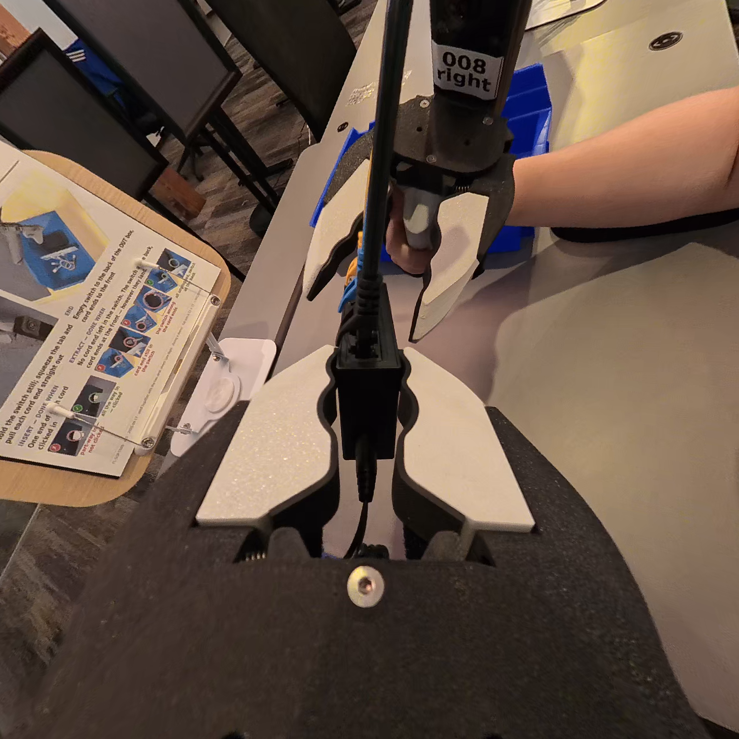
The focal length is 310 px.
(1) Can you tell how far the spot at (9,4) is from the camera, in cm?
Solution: It's about 278.5 cm away.
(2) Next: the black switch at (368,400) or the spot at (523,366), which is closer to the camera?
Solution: That would be the black switch at (368,400).
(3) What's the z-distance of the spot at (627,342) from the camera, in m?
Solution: Its depth is about 0.311 m.
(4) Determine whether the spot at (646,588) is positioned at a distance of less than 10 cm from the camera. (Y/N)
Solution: N
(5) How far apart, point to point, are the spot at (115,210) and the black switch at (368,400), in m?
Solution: Around 0.433 m, point to point.
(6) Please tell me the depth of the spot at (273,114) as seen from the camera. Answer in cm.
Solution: Maybe 294.3 cm.
